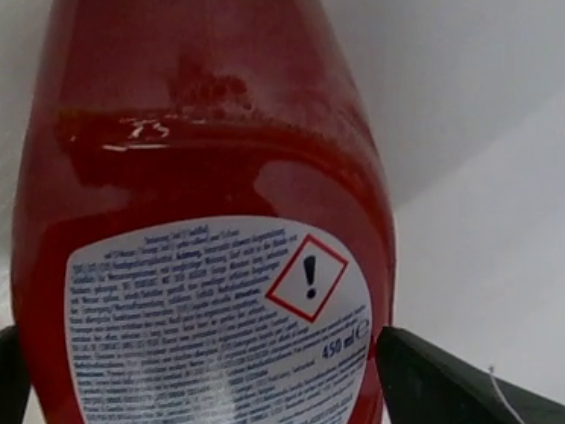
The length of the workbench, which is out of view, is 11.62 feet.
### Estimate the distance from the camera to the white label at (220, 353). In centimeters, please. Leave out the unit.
11.9

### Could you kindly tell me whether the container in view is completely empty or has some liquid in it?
It appears to have some liquid in it, as a liquid line is visible above the label.

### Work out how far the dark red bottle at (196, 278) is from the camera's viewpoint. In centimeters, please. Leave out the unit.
11.1

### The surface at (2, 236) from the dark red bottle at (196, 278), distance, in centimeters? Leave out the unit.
6.7

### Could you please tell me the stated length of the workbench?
The stated length of the workbench is 11.62 feet.

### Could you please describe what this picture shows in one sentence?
A close-up shows a translucent red bottle with a white printed label carrying a warning symbol, set against a pale background with dark gripper parts at the lower edges.

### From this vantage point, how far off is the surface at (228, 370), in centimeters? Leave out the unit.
12.1

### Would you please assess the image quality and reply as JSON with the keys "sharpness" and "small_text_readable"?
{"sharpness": "soft", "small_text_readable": false}

